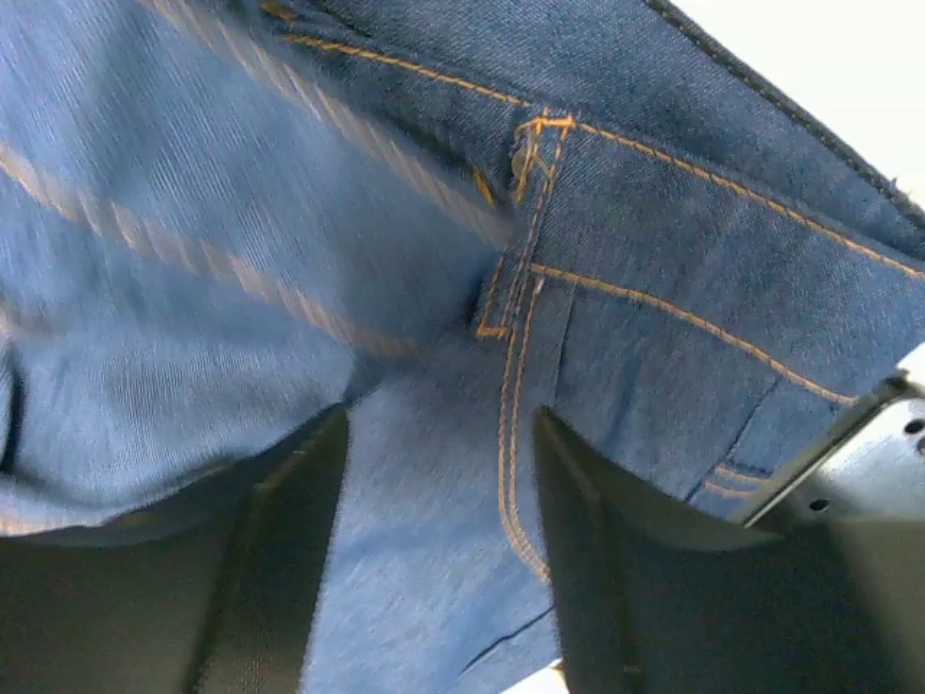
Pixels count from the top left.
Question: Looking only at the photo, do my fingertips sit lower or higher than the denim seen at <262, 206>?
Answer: lower

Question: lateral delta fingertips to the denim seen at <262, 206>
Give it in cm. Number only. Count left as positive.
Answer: 4.1

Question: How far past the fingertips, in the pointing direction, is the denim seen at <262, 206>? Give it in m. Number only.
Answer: 0.029

